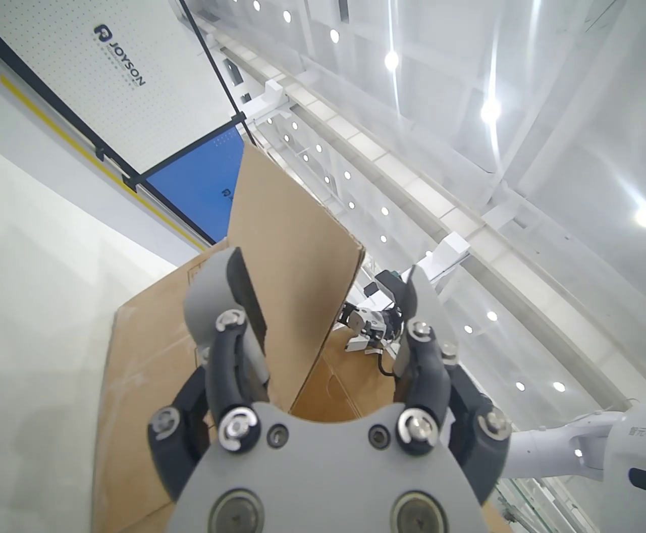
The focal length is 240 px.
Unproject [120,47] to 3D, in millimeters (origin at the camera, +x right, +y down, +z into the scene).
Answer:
(-1372, -1428, 1409)

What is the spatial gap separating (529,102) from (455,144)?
6.009 ft

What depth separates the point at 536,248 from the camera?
6182 millimetres

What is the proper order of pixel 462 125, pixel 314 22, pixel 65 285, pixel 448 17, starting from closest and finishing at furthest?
pixel 65 285, pixel 448 17, pixel 462 125, pixel 314 22

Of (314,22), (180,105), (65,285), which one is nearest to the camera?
(65,285)

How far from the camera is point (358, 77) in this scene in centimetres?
731.8

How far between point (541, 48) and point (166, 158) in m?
6.534

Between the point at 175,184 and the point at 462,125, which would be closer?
the point at 175,184

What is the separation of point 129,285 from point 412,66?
314.09 inches

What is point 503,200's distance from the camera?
6.330 meters

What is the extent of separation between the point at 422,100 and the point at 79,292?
7971 millimetres

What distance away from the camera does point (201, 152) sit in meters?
2.156

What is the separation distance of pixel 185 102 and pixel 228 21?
37.085 ft

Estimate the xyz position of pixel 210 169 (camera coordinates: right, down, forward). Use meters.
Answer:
(-1.171, -0.948, 2.323)

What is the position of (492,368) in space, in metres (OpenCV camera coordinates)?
(4.939, 3.132, 7.154)

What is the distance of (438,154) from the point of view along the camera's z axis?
675.7 cm

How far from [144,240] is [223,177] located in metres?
1.064

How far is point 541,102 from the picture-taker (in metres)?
4.479

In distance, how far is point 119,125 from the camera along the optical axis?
5.567 feet

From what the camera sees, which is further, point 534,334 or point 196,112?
point 534,334

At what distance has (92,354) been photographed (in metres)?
0.219

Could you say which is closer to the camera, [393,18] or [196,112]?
[196,112]

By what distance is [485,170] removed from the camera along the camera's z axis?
20.002ft
